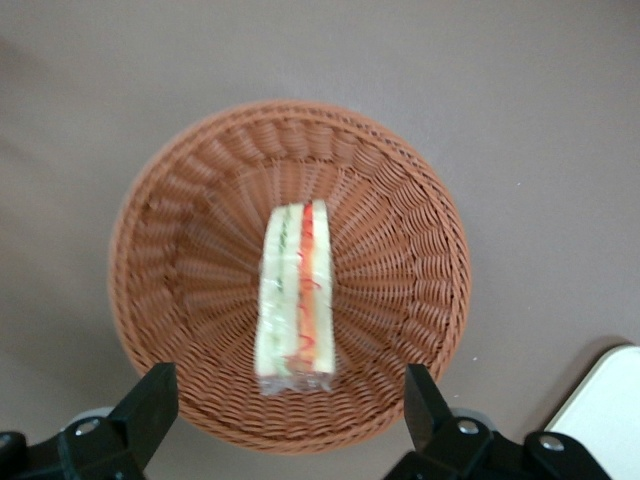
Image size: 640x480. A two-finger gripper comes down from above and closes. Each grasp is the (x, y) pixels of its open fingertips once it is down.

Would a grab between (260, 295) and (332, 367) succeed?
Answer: No

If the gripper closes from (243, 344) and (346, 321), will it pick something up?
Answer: Yes

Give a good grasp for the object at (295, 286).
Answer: [[245, 330], [348, 333]]

